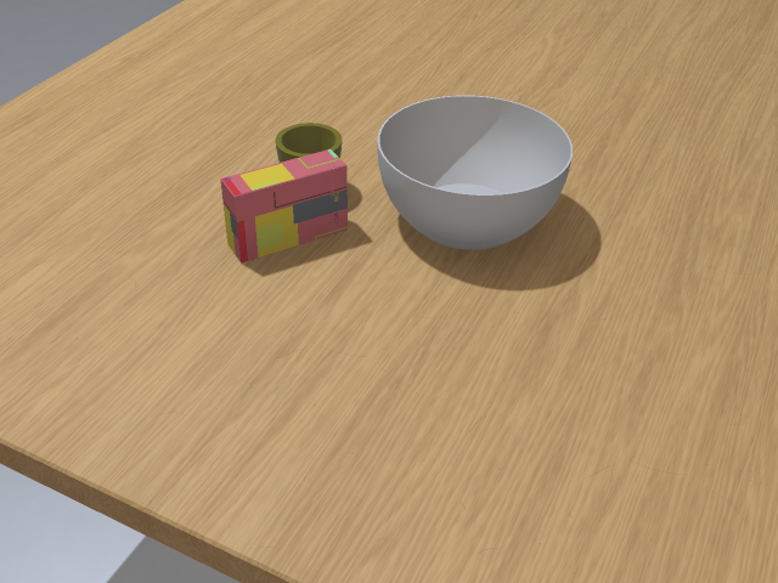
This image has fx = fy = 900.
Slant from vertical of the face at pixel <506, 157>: 28°
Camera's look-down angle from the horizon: 40°
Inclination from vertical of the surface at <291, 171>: 90°
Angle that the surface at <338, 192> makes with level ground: 90°
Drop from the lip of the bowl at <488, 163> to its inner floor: 72 mm
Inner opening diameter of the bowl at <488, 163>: 154 mm
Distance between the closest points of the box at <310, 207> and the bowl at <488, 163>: 27 mm
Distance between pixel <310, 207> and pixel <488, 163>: 181 mm
